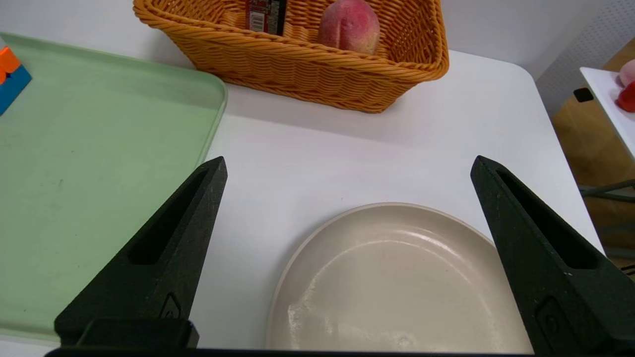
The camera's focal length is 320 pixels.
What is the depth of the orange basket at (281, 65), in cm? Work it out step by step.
Physical span ≈ 26.4 cm
Opposite edges: (187, 56), (448, 56)
Apparent span = 448 - 187 = 261 px
Distance from the camera = focal length · physical span / apparent span = 320 · 26.4 / 261 = 32.4 cm
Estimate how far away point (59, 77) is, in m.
0.34
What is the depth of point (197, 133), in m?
0.32
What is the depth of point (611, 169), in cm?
145.3
